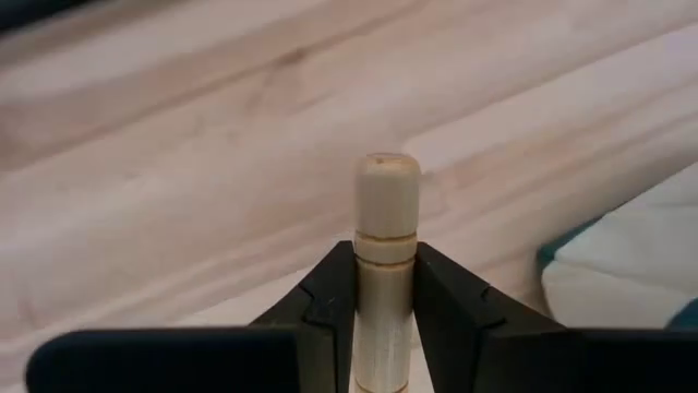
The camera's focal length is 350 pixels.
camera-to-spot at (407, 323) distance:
0.10 metres
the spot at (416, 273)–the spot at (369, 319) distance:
0.02 metres
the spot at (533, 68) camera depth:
0.21 metres
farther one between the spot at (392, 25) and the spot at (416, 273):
the spot at (392, 25)
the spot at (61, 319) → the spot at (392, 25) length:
0.24 metres
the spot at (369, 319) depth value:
0.09 metres
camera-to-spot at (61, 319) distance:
0.19 metres
